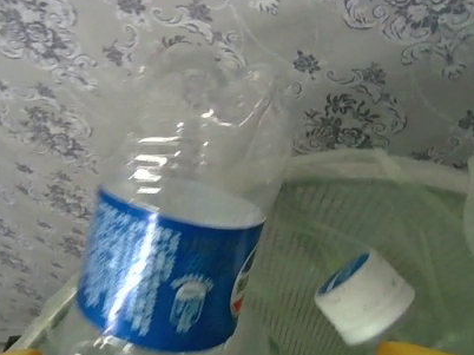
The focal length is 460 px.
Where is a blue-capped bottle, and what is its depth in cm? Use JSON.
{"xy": [191, 182], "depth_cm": 12.9}
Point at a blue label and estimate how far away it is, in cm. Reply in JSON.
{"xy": [159, 281], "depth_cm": 13.0}
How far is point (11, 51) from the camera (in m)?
0.253
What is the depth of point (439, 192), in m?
0.129
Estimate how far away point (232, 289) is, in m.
0.141
